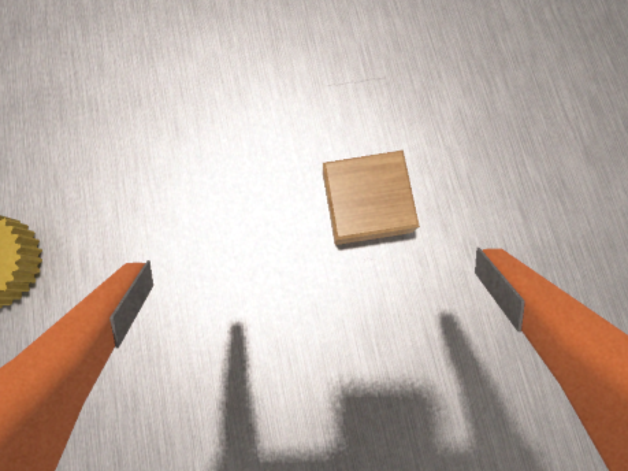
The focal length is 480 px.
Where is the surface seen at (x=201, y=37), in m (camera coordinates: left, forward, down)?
(0.066, 0.271, -0.117)

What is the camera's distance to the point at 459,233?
255 millimetres

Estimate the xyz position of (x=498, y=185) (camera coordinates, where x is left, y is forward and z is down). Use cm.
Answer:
(-9.9, 25.8, -2.8)

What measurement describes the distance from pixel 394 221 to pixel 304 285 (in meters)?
0.06

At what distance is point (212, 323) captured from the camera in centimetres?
24.9

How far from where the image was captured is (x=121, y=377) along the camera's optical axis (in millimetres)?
246

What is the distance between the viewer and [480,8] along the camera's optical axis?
273 millimetres

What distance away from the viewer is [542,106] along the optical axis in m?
0.26

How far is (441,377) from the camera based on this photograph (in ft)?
0.81

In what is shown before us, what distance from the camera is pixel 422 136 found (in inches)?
10.32

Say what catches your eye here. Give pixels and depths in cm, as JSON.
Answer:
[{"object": "block", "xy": [370, 197], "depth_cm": 23.4}]

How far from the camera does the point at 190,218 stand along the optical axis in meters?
0.26
